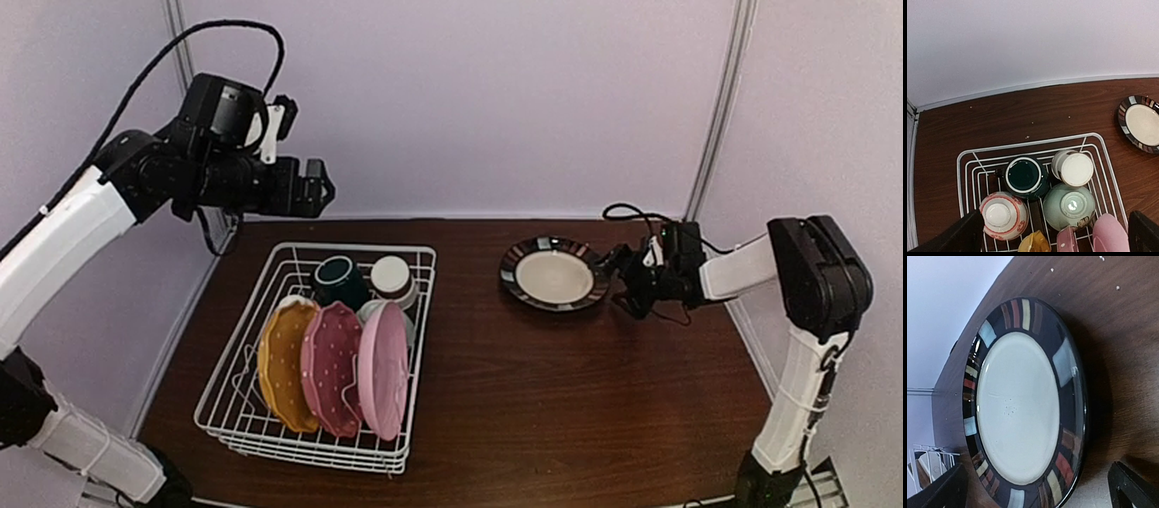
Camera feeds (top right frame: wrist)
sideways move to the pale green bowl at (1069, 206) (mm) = right 28
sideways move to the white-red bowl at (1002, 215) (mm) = left 100
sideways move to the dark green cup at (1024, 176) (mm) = left 57
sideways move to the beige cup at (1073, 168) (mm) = right 34
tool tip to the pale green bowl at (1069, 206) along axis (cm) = 17.0
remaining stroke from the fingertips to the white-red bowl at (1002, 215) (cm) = 14.4
